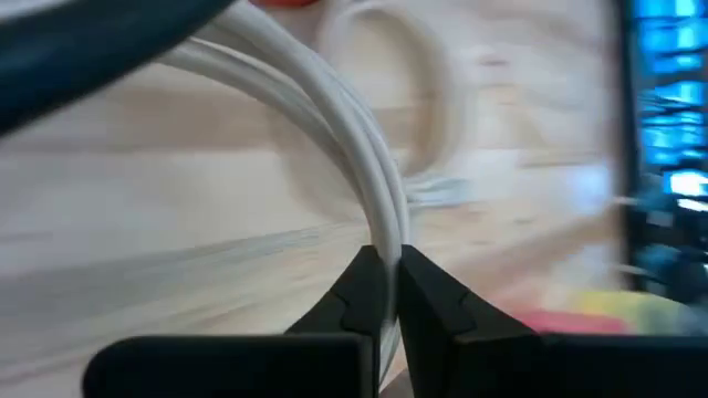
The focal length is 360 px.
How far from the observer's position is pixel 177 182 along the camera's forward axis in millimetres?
169

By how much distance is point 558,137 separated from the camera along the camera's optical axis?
42.9 centimetres

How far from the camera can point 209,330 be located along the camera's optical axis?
6.97 inches

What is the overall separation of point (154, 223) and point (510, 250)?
12.46 inches

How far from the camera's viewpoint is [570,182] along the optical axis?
450 mm

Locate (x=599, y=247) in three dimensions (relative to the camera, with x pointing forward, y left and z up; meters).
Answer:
(0.511, -0.349, -0.064)

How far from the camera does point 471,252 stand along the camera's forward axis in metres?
0.316

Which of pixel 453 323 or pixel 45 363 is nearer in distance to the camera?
pixel 453 323

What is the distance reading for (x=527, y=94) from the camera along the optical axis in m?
0.382

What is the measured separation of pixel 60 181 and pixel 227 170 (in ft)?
0.221

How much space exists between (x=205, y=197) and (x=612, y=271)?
0.607 m

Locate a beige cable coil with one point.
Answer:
(332, 100)

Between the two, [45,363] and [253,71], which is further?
[45,363]

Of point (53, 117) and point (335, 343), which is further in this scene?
point (53, 117)

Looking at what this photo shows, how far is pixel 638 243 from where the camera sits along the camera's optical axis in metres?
0.566

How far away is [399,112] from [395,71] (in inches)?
1.17

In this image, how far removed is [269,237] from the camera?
0.198 meters

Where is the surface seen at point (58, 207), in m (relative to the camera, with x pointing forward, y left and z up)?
(0.141, 0.119, -0.002)
